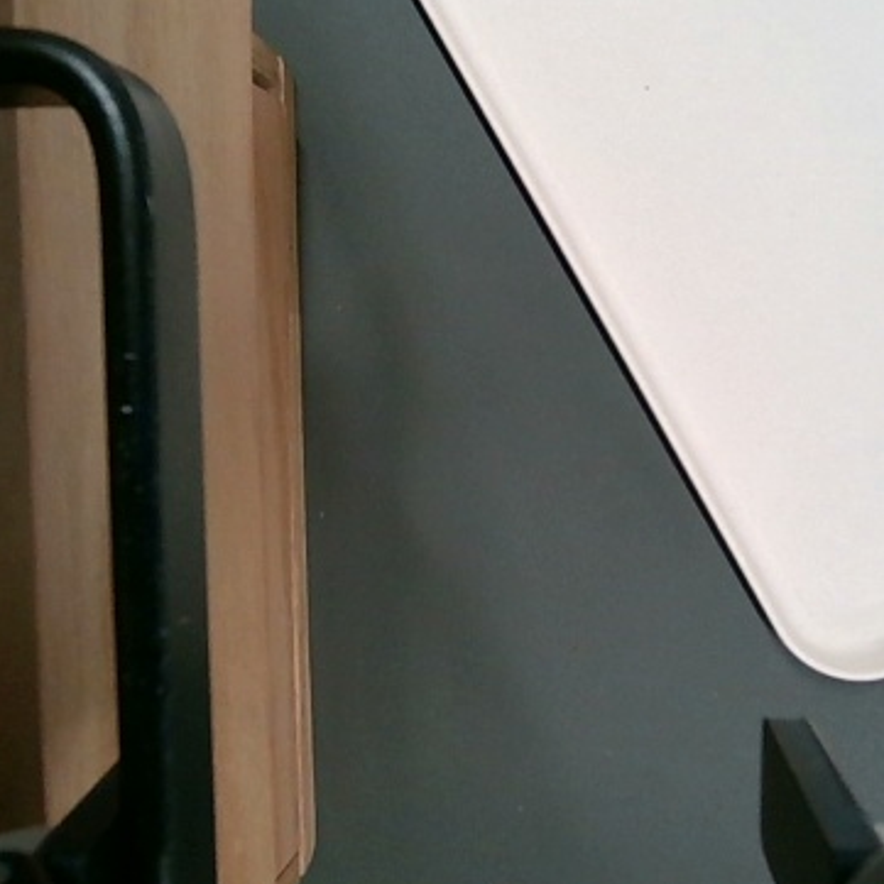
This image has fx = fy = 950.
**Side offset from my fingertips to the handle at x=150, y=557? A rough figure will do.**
Maybe 4 cm left.

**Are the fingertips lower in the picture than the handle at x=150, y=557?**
Yes.

